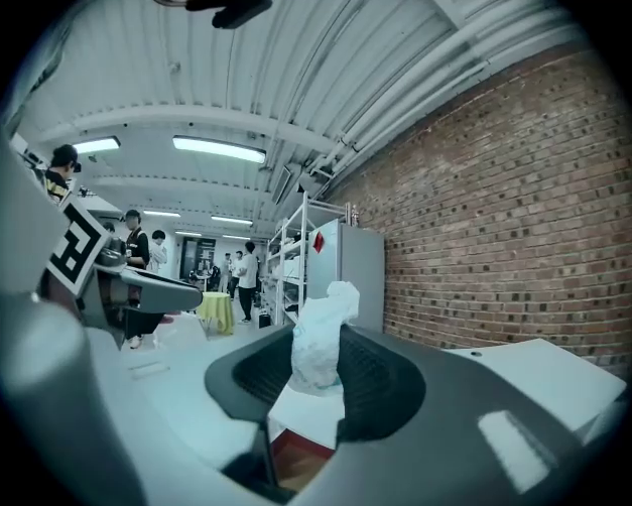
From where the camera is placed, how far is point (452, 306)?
30.28 inches

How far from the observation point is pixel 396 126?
1.03 metres

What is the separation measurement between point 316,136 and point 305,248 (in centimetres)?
139.1

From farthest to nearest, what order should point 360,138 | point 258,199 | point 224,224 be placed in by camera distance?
point 224,224, point 258,199, point 360,138

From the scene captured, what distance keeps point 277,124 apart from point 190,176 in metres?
2.39

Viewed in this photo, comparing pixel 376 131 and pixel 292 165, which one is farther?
pixel 292 165

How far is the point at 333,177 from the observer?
1.98 m

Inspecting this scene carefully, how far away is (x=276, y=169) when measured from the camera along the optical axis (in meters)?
2.41

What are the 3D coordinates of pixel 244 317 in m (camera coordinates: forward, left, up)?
(3.027, 1.555, -1.396)

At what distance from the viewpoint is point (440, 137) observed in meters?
0.81

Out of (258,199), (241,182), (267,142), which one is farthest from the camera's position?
(258,199)

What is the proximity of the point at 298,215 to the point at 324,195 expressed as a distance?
949 mm

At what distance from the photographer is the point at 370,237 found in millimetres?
1210

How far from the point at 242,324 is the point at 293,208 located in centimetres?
265.7

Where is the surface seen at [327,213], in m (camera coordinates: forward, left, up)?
(1.768, -0.131, 0.471)

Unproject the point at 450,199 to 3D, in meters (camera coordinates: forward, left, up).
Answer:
(0.814, -0.921, 0.368)

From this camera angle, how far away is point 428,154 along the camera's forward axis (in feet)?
3.04

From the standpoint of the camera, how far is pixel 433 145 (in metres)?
0.87

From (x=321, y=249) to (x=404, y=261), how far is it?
2.290 ft

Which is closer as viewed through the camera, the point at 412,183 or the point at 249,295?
the point at 412,183

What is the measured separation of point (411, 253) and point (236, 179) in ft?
10.62

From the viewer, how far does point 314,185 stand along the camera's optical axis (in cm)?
234.4
